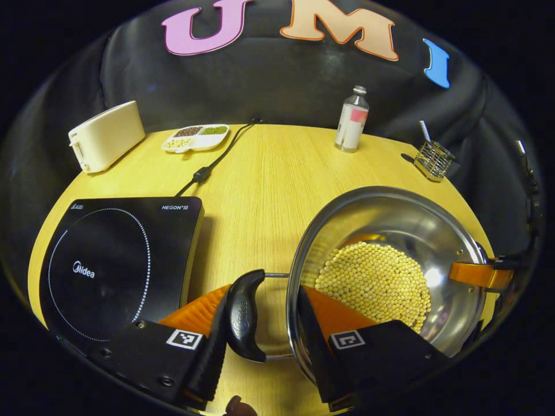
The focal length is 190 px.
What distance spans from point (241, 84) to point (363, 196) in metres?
0.481

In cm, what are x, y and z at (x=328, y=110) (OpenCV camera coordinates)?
(15.1, -32.3, 45.7)

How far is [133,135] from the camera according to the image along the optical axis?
370 millimetres

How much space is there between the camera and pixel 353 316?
0.084m

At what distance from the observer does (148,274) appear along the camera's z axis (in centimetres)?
12.4

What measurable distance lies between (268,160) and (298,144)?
106 mm

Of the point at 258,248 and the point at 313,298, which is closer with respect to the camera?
the point at 313,298

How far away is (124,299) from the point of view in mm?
100

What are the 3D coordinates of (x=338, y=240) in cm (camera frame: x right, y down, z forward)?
(6.5, 3.8, 18.5)

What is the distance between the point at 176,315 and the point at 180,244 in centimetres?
8.5

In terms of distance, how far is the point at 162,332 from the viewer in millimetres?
53

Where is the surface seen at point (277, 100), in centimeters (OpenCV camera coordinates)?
(0.4, -34.8, 44.3)

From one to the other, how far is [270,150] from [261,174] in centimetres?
9.6

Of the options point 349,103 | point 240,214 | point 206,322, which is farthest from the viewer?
point 349,103

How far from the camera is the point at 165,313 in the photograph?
10.3 centimetres

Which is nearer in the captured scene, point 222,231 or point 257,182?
point 222,231

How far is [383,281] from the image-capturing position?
0.540 feet

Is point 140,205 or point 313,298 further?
point 140,205

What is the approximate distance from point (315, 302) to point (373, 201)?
5.08 inches

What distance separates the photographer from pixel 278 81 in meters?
0.392

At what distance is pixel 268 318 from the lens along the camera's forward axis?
151mm

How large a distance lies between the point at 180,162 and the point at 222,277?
0.285 metres

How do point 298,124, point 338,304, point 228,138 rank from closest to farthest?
point 338,304 → point 228,138 → point 298,124
